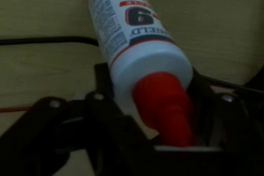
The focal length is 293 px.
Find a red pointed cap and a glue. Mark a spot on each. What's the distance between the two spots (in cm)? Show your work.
Red pointed cap: at (164, 104), depth ≈ 13.4 cm
Glue: at (132, 18), depth ≈ 16.6 cm
Difference across the image ≈ 4.4 cm
Depth difference = 16.6 − 13.4 = 3.2 cm
Distance = √(difference across the image² + depth difference²) = √(4.4² + 3.2²) = 5.4 cm
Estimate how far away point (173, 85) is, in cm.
14.1
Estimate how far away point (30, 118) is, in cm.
10.8
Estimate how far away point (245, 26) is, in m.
0.266
